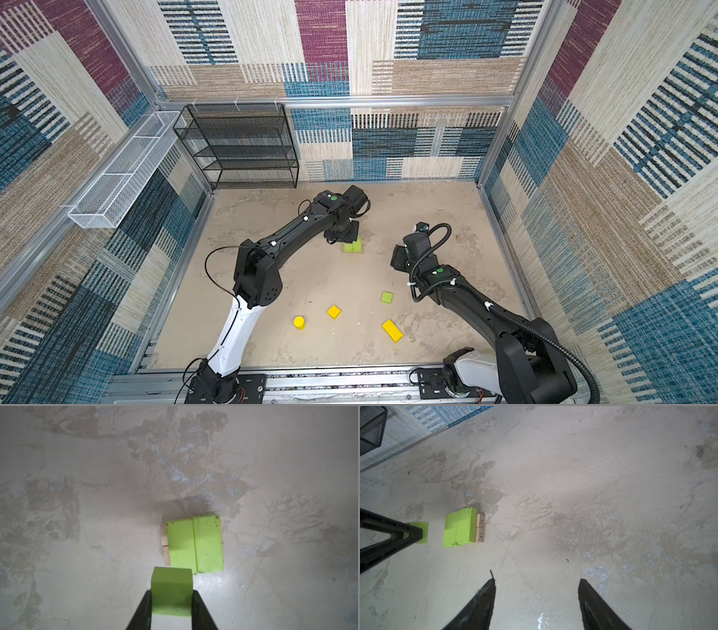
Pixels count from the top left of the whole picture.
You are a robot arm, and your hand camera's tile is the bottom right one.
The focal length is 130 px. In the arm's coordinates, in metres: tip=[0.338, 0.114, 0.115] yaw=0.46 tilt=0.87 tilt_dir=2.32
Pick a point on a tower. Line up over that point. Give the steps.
Tower: at (460, 527)
Spot straight below the gripper: (557, 577)
Gap right in the image ~ -0.165 m
Gap up in the image ~ 0.077 m
Image right, in the arm's axes = (cos(yaw), sin(yaw)) = (cos(0.46), sin(0.46)) = (0.896, 0.444)
Image up, in the arm's axes = (-sin(yaw), cos(yaw)) = (-0.444, 0.896)
Move = gap right * image right + gap up * image up = -0.165 * (0.896, 0.444) + 0.077 * (-0.444, 0.896) = (-0.182, -0.004) m
Goal = tip + move = (0.338, 0.114) + (-0.182, -0.004) = (0.156, 0.110) m
Length of the move = sqrt((-0.182)**2 + (-0.004)**2) = 0.182 m
Lined up before moving (within 0.02 m)? 0.182 >= 0.02, so no
